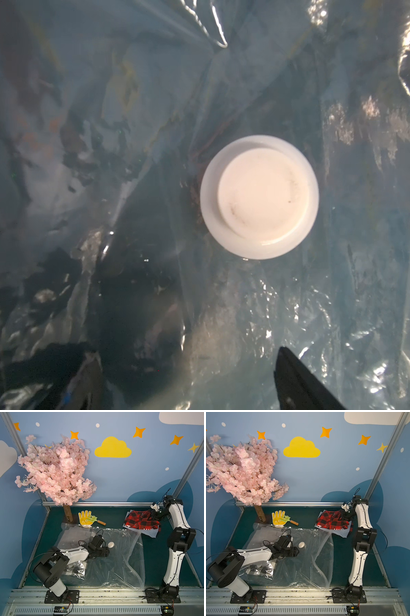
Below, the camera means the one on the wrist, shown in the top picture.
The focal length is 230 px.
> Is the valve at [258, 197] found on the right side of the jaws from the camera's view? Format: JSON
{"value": true}
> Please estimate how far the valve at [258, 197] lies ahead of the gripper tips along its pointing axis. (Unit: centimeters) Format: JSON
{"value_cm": 1.6}
